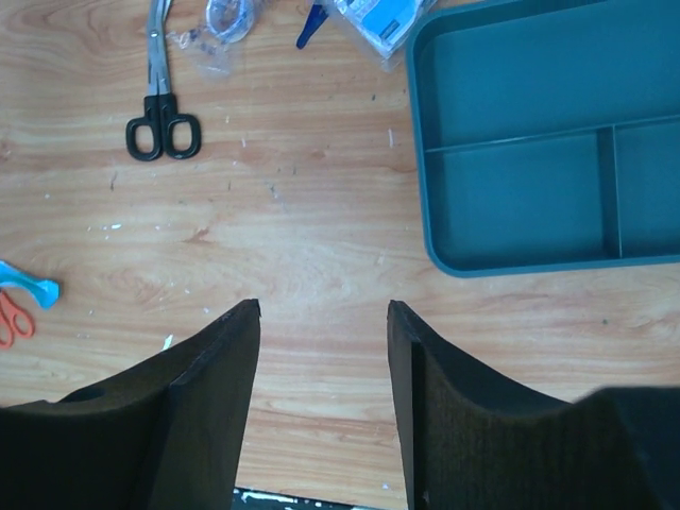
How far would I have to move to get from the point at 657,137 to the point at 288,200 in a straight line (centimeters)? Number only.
23.1

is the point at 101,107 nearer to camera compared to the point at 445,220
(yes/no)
no

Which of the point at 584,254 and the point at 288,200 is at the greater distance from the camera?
point at 288,200

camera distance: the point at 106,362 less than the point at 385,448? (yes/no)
no

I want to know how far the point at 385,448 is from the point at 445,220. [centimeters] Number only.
17.1

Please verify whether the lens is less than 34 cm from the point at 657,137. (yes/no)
yes

